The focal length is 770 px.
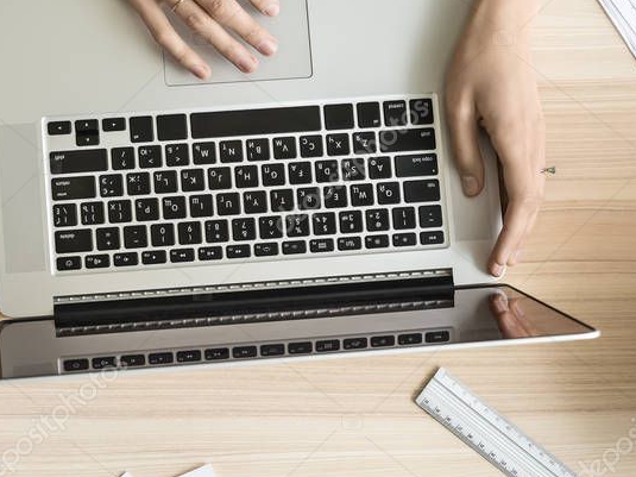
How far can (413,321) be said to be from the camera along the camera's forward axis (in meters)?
0.68

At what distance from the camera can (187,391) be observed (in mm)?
747

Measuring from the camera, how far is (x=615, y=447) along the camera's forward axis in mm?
773

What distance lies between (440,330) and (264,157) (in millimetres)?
225

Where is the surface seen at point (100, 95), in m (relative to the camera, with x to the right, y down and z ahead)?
(-0.21, -0.13, 0.72)

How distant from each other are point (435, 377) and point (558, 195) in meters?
0.22

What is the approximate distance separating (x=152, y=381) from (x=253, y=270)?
5.9 inches

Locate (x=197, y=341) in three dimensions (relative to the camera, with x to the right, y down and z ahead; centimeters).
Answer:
(-10, 9, 66)

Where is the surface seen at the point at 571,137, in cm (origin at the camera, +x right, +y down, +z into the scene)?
(26, -10, 80)

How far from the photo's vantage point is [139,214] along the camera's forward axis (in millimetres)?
710

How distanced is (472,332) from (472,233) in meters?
0.12

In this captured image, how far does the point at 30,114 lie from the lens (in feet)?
2.36

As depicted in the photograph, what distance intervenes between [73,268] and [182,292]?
0.10 m

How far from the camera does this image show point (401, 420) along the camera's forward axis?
759 millimetres

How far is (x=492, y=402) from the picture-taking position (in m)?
0.77

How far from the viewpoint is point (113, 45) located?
0.73m

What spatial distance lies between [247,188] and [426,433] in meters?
0.29

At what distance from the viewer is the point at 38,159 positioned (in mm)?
711
